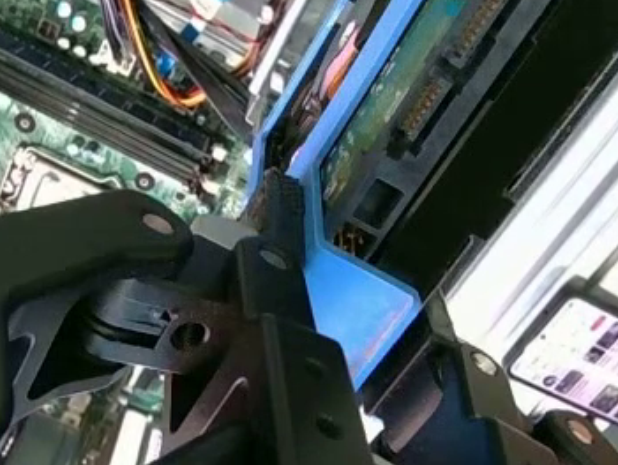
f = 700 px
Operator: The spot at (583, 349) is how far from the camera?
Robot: 49 cm
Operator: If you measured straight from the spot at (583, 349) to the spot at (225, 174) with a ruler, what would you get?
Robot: 28 cm
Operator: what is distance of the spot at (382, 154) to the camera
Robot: 14 cm
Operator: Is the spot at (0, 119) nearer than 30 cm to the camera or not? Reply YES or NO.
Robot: NO
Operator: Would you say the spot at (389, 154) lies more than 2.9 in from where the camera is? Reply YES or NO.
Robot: YES
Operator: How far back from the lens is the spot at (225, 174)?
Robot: 41 cm
